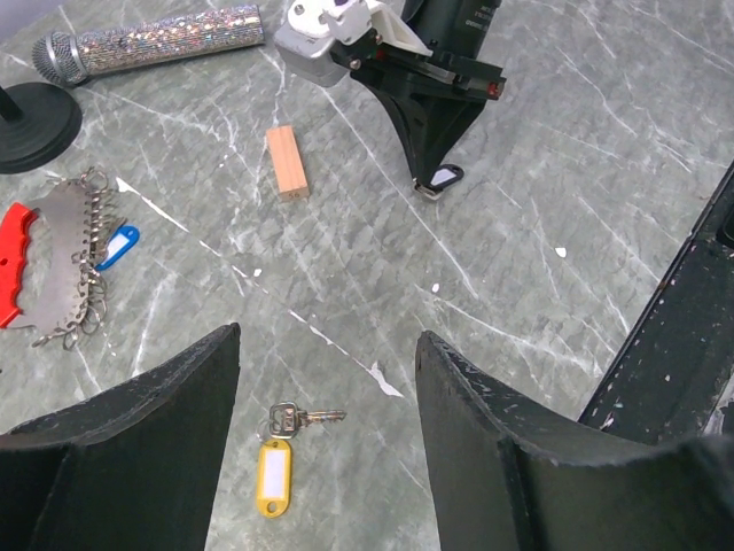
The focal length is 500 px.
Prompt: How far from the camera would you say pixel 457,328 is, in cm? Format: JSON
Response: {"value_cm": 37.3}

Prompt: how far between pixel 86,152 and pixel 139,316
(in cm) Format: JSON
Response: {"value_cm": 19.5}

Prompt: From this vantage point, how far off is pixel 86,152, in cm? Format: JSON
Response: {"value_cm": 46.7}

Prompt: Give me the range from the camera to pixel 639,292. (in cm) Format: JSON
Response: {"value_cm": 38.4}

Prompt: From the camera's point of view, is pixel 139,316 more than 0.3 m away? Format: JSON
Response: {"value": true}

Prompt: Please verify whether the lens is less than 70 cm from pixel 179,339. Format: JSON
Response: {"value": true}

